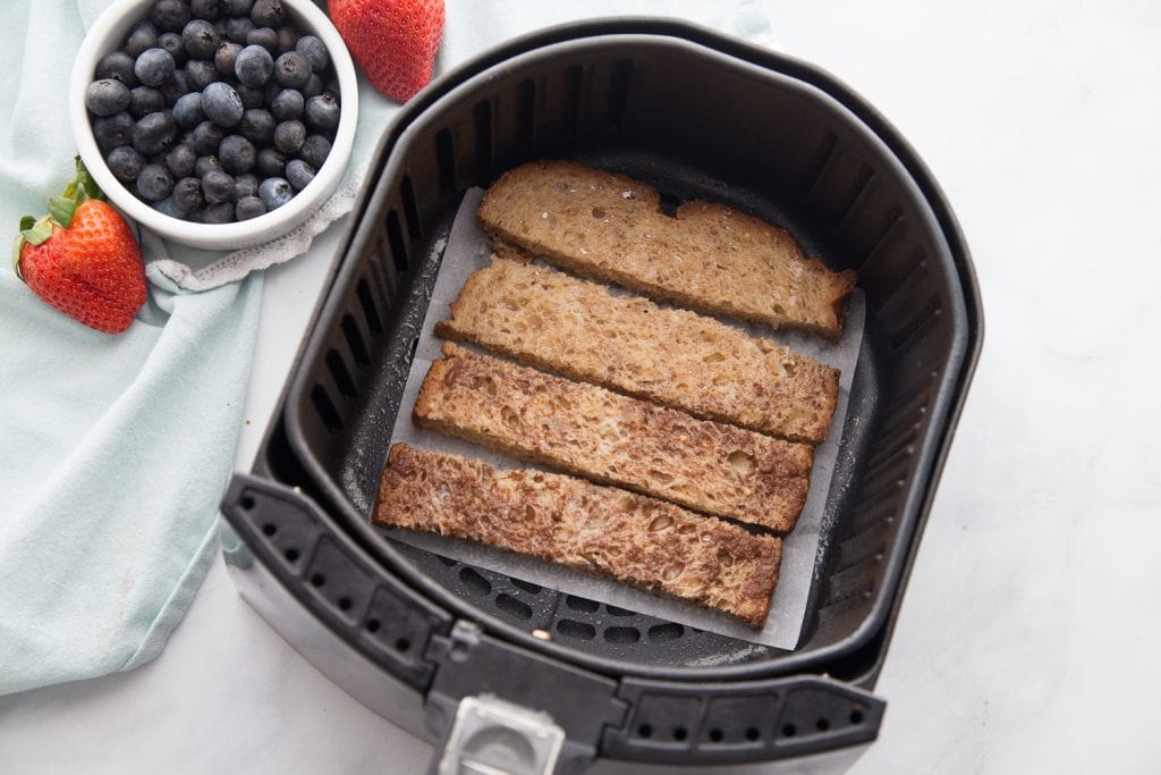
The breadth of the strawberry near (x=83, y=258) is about 35mm.
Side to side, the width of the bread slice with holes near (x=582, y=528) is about 25mm.
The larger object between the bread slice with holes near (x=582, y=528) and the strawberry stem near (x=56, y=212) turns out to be the bread slice with holes.
